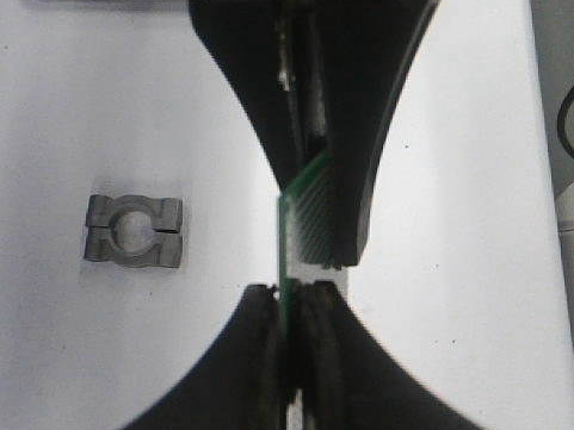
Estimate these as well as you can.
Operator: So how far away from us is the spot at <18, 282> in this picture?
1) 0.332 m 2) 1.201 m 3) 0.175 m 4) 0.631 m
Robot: 1
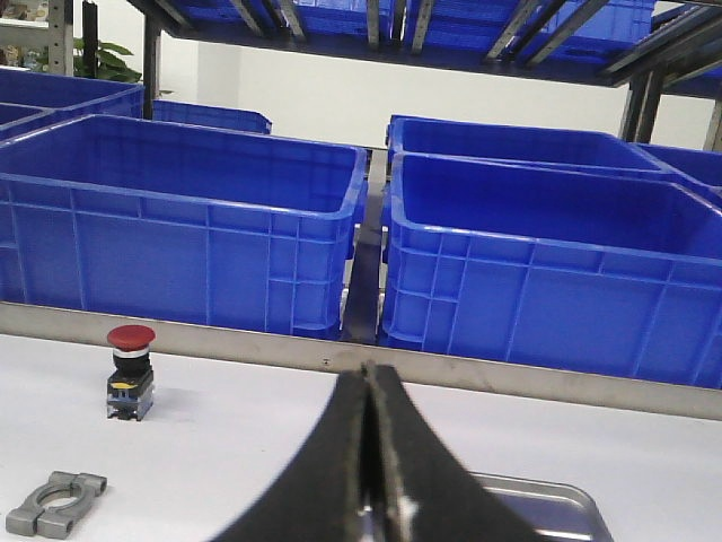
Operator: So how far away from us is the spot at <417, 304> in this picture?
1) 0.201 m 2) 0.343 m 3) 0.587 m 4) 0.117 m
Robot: 3
